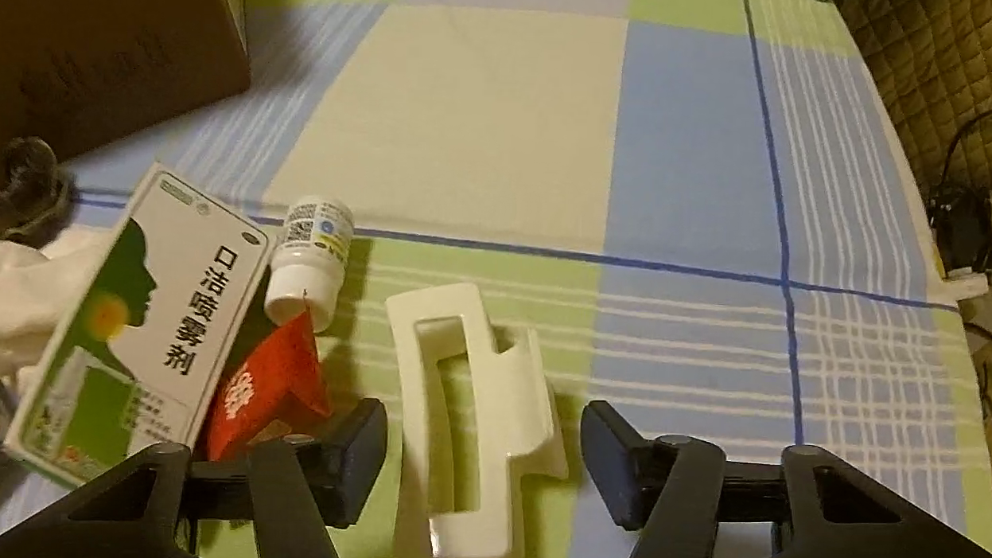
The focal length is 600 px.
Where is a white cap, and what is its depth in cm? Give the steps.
Pixel: (295, 285)
Opposite edges: (267, 289), (335, 303)
Size in the image = √((335 - 267)² + (303 - 289)²) = 69 px
Real size ≈ 2.4 cm
Depth = focal length × real size / size in the image = 600 × 2.4 / 69 = 20.9 cm
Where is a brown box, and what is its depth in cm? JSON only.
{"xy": [83, 19], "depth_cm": 22.1}
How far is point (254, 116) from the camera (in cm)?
28.4
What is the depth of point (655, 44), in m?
0.30
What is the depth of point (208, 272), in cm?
18.8
